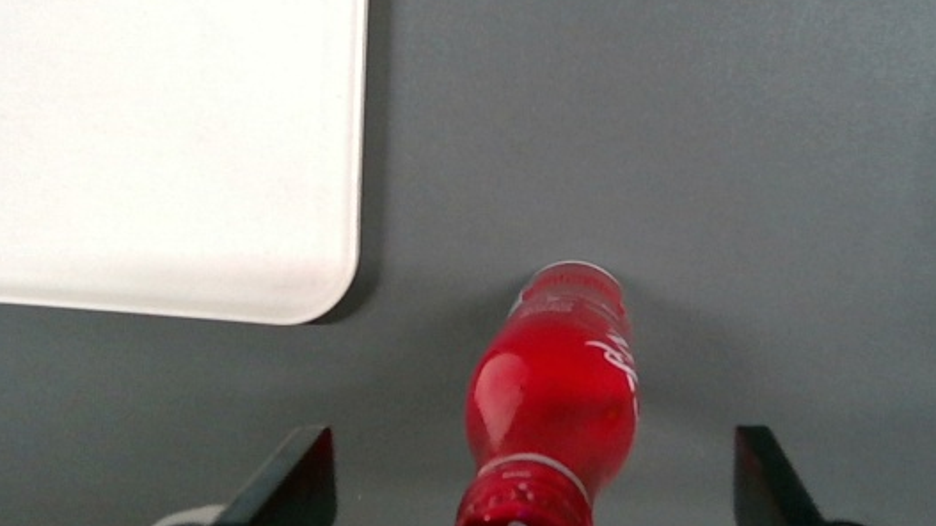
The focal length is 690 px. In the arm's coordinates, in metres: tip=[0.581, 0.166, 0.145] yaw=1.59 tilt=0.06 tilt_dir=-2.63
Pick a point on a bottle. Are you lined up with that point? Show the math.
Bottle: at (551, 398)
Spot straight below the gripper: (526, 440)
Offset right in the picture ≈ 0.005 m
Offset up in the picture ≈ 0.002 m
Picture right, in the arm's axes = (cos(yaw), sin(yaw)) = (cos(1.59), sin(1.59)) = (-0.019, 1.000)
Picture up, in the arm's axes = (-sin(yaw), cos(yaw)) = (-1.000, -0.019)
Move = offset right * picture right + offset up * picture up = 0.005 * (-0.019, 1.000) + 0.002 * (-1.000, -0.019) = (-0.002, 0.005) m
Goal = tip + move = (0.581, 0.166) + (-0.002, 0.005) = (0.579, 0.171) m
Distance to move = sqrt((-0.002)^2 + 0.005^2) = 0.005 m
Lined up (within 0.02 m)? 0.005 < 0.02, so yes
